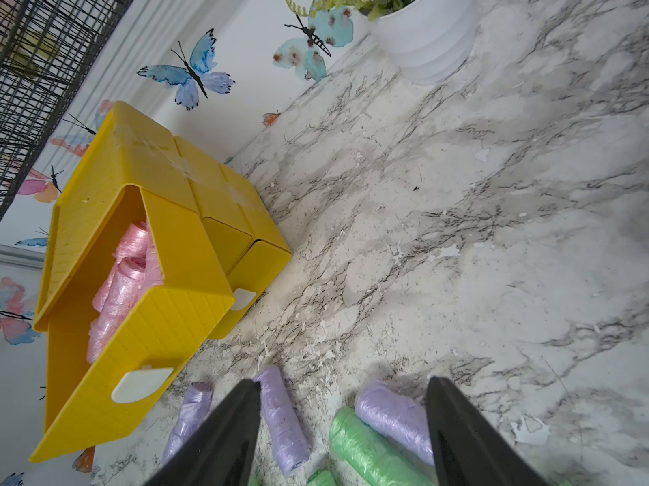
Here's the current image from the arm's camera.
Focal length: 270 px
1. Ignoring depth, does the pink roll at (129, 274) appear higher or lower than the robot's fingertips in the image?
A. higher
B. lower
A.
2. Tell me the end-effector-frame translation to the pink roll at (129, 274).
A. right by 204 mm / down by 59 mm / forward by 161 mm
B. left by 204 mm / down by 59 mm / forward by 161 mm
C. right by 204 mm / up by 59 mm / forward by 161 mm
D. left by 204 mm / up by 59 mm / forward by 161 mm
B.
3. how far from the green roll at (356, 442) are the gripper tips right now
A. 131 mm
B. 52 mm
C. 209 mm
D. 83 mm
C.
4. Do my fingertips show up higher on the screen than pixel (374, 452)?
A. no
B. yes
B.
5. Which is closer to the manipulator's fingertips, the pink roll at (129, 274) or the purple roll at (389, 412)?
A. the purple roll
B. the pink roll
A.
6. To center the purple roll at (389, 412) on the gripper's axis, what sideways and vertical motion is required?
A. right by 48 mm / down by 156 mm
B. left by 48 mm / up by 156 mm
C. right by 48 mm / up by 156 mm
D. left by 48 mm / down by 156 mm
A.
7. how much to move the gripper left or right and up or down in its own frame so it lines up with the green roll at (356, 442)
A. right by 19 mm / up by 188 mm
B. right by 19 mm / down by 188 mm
B.
